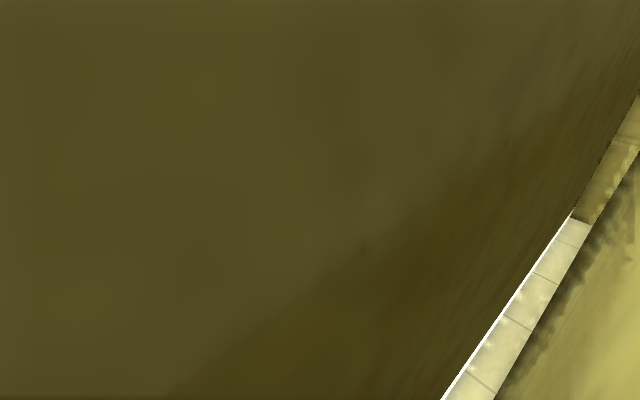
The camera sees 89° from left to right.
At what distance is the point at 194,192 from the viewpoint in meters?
0.085

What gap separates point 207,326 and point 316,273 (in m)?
0.052

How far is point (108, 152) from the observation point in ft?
0.220

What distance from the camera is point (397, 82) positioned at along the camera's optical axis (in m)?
0.128

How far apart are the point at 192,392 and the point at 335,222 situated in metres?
0.083

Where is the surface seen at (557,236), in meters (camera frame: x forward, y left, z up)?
(1.557, -1.133, -0.174)

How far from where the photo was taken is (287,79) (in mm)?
91

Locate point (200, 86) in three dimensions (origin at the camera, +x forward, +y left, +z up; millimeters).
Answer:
(75, 27, 26)

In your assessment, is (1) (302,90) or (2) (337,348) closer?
(1) (302,90)

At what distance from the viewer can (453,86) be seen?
0.532 ft

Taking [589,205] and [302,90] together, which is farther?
[589,205]

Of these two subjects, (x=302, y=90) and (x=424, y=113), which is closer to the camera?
(x=302, y=90)

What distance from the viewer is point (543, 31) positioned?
0.220 metres

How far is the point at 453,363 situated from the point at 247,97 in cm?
80.7

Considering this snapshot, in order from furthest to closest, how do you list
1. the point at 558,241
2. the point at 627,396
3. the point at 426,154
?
1. the point at 558,241
2. the point at 426,154
3. the point at 627,396

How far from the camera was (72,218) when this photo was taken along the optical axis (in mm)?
68

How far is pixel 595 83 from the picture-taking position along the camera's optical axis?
0.462 metres

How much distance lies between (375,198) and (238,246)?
74mm

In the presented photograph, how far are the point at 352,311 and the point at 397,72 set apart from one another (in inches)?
5.28

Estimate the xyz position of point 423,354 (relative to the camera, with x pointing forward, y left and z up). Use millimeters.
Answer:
(416, -132, -197)

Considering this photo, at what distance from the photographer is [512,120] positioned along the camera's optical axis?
0.257 meters

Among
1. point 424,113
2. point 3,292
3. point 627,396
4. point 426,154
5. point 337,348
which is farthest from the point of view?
point 337,348

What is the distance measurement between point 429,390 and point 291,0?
2.337 feet
